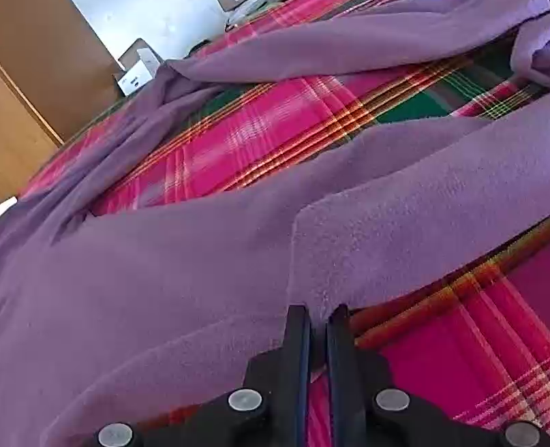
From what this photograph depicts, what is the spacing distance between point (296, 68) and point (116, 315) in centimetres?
25.2

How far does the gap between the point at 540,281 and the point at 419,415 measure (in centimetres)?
9.6

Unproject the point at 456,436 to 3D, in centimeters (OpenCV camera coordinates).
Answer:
(3.1, 3.9, 6.3)

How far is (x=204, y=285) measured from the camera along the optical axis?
19.8 cm

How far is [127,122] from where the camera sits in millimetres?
486

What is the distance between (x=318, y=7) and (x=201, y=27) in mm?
1124

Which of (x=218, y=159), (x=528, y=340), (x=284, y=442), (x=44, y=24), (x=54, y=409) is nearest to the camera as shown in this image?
(x=284, y=442)

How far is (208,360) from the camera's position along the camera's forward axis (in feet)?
0.524

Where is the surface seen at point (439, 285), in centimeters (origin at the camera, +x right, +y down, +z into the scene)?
(6.5, 2.5, 15.6)

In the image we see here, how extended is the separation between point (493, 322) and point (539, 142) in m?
0.068

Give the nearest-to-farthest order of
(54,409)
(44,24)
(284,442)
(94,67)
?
(284,442), (54,409), (44,24), (94,67)

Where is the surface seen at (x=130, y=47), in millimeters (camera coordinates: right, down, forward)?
(-596, -697, 1515)

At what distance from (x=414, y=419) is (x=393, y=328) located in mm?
89

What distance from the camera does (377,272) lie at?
0.133m

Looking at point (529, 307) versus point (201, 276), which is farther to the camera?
point (201, 276)

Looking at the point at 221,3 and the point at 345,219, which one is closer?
the point at 345,219

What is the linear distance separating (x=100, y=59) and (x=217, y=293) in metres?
1.604

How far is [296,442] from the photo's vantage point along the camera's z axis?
0.069 metres

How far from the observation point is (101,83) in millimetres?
1453

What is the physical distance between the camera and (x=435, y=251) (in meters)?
0.135

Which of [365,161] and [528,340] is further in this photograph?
[365,161]

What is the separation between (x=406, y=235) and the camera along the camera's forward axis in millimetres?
134

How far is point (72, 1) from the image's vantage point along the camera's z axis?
4.515 ft
